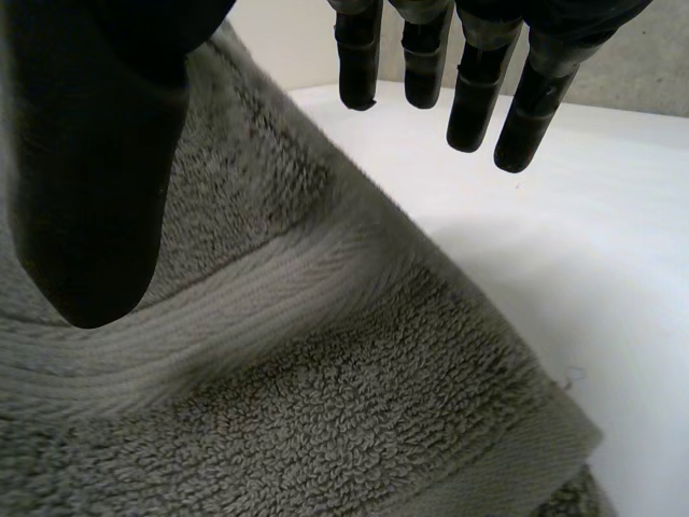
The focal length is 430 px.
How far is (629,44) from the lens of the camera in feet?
1.680

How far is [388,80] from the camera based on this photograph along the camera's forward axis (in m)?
0.817

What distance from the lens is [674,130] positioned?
45.7 centimetres

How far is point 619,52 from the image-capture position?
0.522 meters

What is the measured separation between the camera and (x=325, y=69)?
2.608 feet

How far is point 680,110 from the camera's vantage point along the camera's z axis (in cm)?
49.6

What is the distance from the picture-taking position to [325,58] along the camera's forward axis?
78.7 cm

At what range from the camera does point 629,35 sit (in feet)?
1.669

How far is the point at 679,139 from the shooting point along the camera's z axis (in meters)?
0.434
